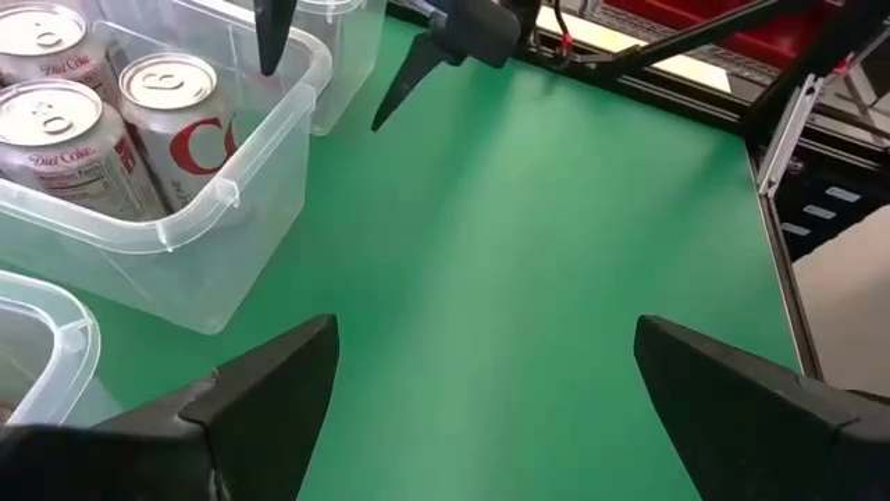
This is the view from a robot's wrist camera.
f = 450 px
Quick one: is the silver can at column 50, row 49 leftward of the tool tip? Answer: yes
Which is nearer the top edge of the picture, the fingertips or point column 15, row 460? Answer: the fingertips
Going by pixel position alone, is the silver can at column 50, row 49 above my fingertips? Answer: yes
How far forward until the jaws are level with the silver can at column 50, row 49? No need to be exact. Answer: approximately 19 centimeters
